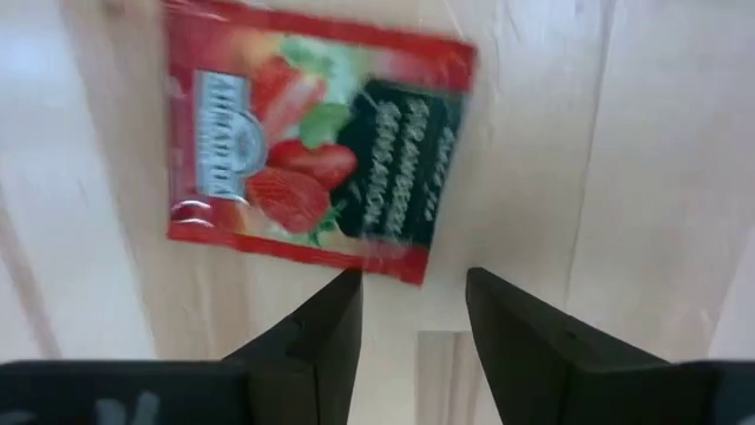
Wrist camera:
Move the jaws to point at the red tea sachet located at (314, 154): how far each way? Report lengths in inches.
Left: 1.1 in / up: 1.4 in.

